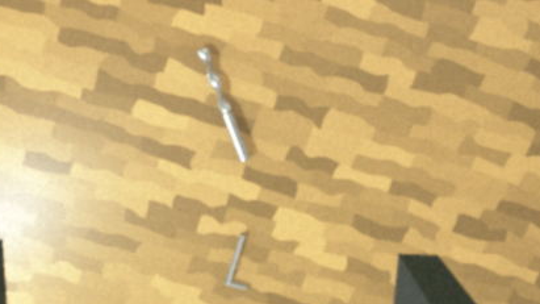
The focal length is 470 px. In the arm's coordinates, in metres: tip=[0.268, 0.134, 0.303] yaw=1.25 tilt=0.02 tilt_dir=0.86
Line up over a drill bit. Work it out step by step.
Drill bit: pixel (225, 108)
Where the gripper would land: (235, 92)
Gap right in the picture ≈ -0.007 m
Gap up in the picture ≈ -0.012 m
Picture right, in the arm's axes = (cos(yaw), sin(yaw)) = (cos(1.25), sin(1.25)) = (0.315, 0.949)
Picture up, in the arm's axes = (-sin(yaw), cos(yaw)) = (-0.949, 0.315)
Move = gap right × picture right + gap up × picture up = -0.007 × (0.315, 0.949) + (-0.012) × (-0.949, 0.315) = (0.009, -0.010) m
Goal = tip + move = (0.268, 0.134) + (0.009, -0.010) = (0.277, 0.124) m
Distance to move = √(0.009² + (-0.010)²) = 0.013 m
Lined up before moving (within 0.02 m)? 0.013 < 0.02, so yes
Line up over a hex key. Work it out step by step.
Hex key: pixel (234, 265)
Where the gripper would land: (235, 92)
Gap right in the picture ≈ 0.003 m
Gap up in the picture ≈ -0.149 m
Picture right, in the arm's axes = (cos(yaw), sin(yaw)) = (cos(1.25), sin(1.25)) = (0.315, 0.949)
Picture up, in the arm's axes = (-sin(yaw), cos(yaw)) = (-0.949, 0.315)
Move = gap right × picture right + gap up × picture up = 0.003 × (0.315, 0.949) + (-0.149) × (-0.949, 0.315) = (0.142, -0.044) m
Goal = tip + move = (0.268, 0.134) + (0.142, -0.044) = (0.410, 0.090) m
Distance to move = √(0.142² + (-0.044)²) = 0.149 m
Lined up before moving (within 0.02 m)? 0.149 ≥ 0.02, so no
